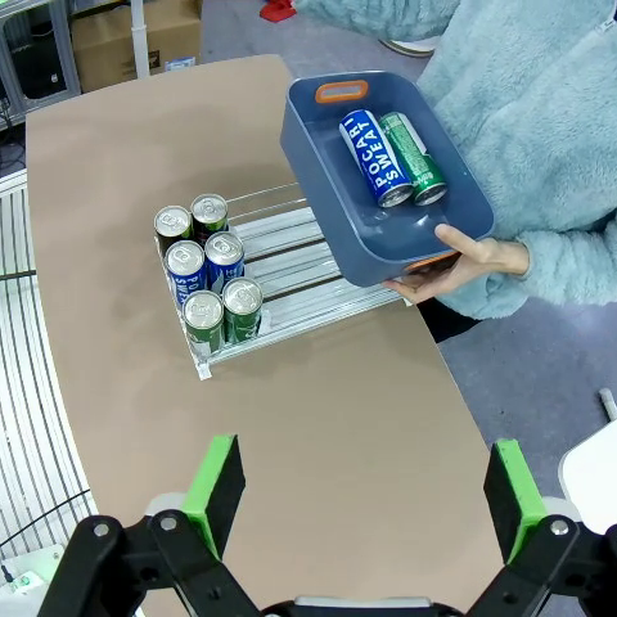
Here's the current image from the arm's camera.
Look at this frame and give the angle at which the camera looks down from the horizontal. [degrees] 66°
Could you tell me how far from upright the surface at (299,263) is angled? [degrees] 89°
